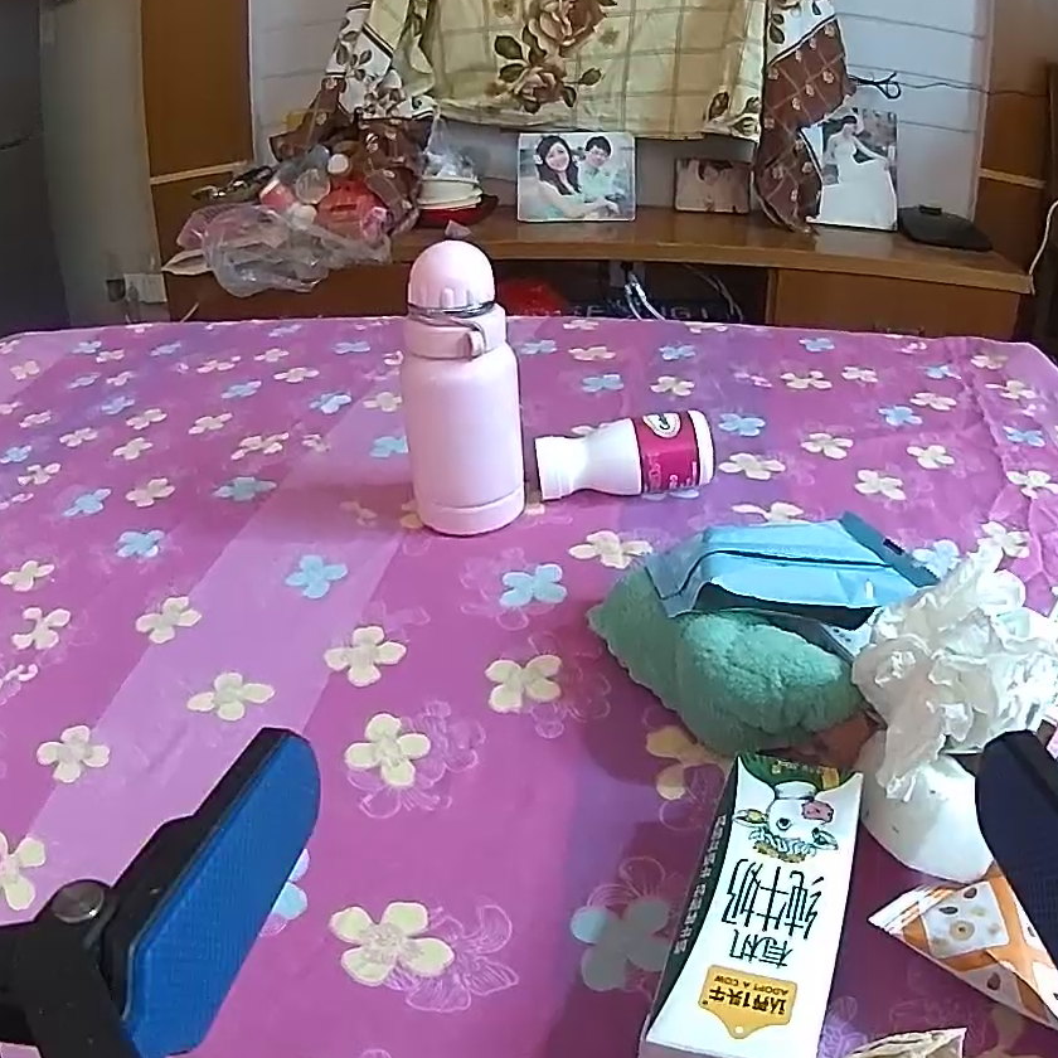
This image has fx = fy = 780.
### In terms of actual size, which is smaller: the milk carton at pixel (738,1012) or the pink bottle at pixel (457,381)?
the milk carton

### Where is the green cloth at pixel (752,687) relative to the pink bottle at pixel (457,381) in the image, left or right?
right

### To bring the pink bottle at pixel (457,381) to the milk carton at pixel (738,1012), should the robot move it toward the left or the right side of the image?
right

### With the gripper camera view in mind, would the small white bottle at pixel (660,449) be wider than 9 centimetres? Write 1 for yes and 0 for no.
0

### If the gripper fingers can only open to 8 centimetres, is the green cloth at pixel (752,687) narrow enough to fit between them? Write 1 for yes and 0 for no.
1

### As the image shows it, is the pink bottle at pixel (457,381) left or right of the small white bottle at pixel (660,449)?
left

